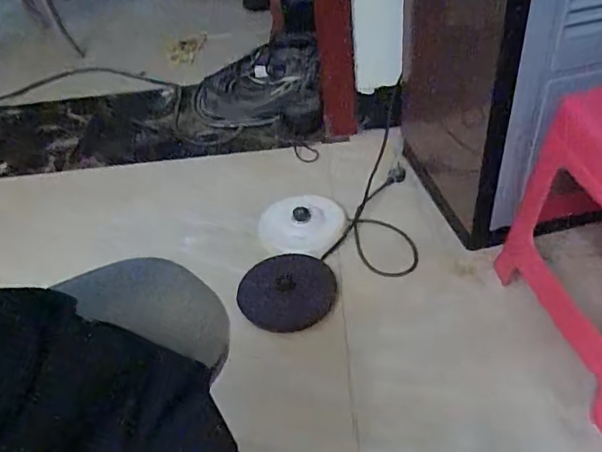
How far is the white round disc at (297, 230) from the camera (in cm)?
98.5
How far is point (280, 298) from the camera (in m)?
0.86
